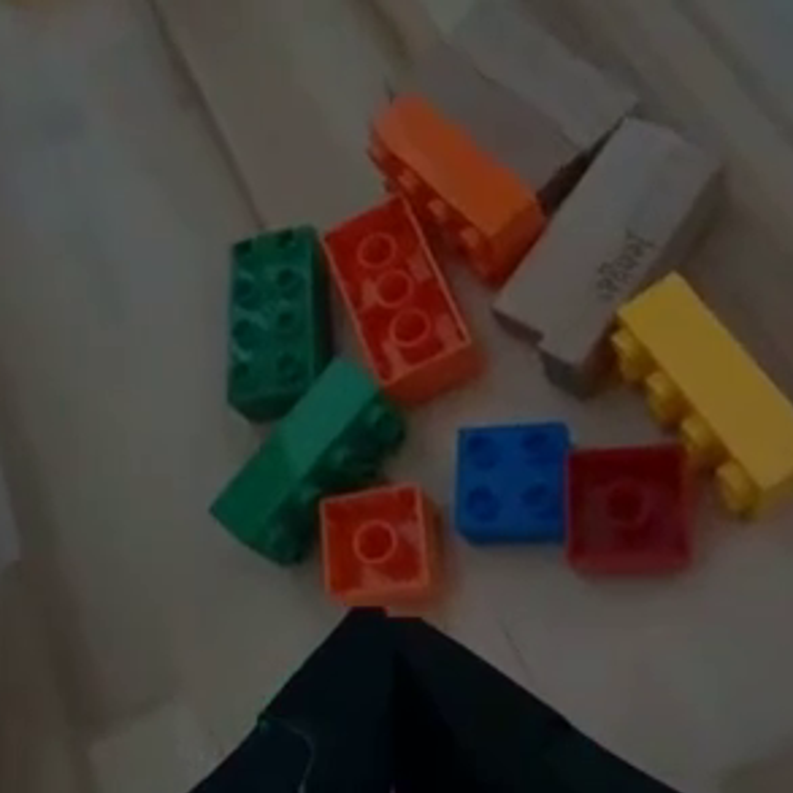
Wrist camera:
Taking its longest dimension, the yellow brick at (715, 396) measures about seven centimetres.
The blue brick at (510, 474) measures three centimetres across.
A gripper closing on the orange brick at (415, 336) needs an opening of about three centimetres.
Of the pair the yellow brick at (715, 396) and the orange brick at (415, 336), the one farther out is the orange brick.
